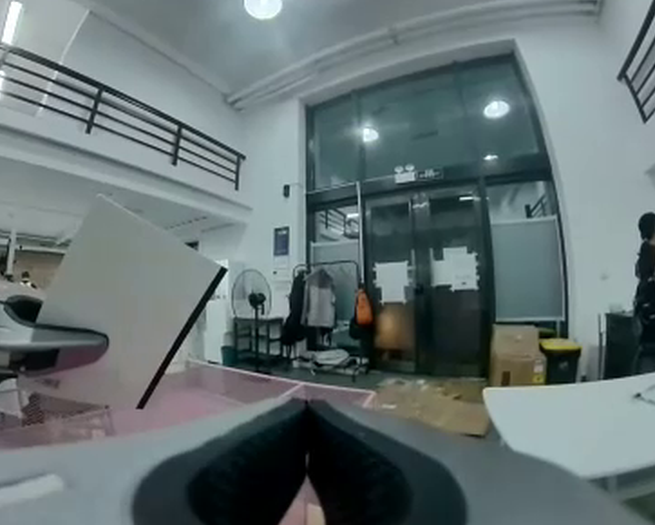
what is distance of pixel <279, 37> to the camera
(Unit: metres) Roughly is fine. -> 3.5
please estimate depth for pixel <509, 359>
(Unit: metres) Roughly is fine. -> 2.3
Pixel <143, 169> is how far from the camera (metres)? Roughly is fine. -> 3.0
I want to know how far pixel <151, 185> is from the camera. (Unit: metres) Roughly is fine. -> 3.1
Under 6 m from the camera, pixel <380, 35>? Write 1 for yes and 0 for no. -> 1
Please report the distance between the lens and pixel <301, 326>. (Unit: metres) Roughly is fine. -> 3.6
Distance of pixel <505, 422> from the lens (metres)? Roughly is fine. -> 0.6
